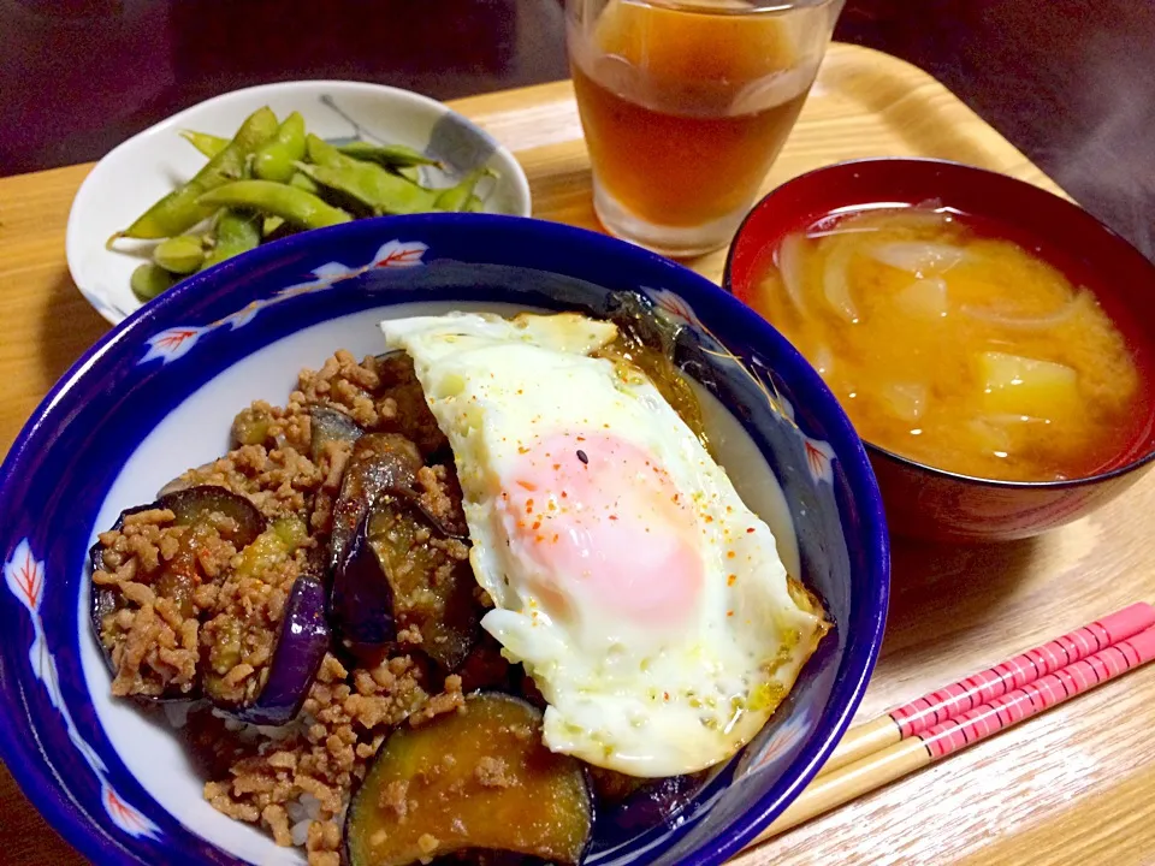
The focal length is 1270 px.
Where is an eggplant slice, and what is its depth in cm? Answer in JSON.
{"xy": [181, 564], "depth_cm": 26.2}
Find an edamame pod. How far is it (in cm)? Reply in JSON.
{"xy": [203, 182], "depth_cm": 39.1}
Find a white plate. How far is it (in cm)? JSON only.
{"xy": [221, 117], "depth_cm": 41.4}
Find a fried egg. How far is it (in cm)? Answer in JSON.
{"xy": [609, 544], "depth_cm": 26.6}
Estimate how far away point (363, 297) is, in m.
0.294
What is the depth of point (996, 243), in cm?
35.9
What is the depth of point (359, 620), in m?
0.249
